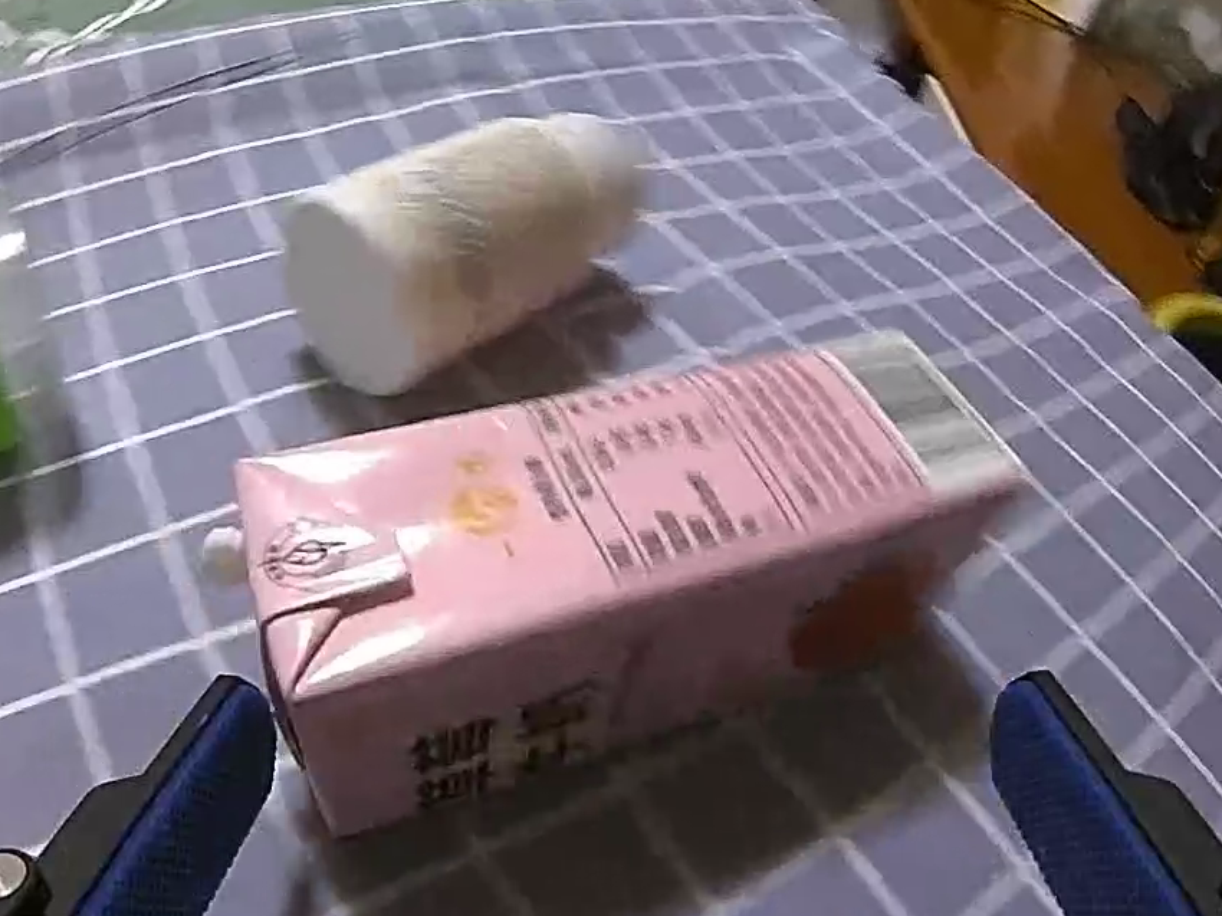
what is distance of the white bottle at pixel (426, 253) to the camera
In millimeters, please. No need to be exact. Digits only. 165
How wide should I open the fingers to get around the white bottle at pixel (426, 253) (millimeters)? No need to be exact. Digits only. 43
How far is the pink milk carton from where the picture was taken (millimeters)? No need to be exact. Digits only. 104
